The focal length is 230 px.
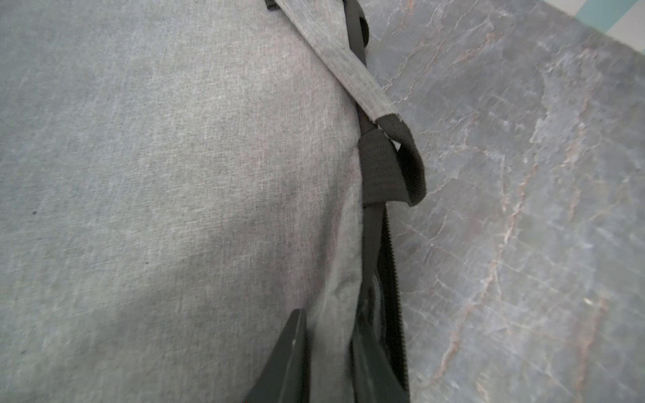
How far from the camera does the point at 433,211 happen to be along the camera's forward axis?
0.13 m

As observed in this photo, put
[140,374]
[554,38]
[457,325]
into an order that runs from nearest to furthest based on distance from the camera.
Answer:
[140,374], [457,325], [554,38]

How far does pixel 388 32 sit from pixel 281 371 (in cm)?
21.6

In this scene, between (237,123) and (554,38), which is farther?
(554,38)

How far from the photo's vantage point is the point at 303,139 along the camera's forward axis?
0.377 ft

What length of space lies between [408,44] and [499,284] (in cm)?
16.6

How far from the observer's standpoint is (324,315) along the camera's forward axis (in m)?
0.08

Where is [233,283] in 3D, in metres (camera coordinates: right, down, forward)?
(-0.039, 0.035, 0.097)

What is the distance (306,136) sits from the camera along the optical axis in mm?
115

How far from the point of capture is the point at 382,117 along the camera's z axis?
4.32 inches

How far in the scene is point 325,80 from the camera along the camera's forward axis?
0.412ft

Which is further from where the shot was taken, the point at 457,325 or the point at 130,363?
the point at 457,325

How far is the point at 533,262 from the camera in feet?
0.38

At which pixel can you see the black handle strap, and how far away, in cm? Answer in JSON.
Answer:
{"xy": [383, 167], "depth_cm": 10.1}

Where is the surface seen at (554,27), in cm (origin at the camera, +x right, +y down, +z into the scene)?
(17.5, -12.1, 17.1)

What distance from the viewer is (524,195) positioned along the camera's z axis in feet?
0.42

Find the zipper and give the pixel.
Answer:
[392, 279]

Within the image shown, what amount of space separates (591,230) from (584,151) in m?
0.05

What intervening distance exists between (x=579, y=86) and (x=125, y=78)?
0.29 m
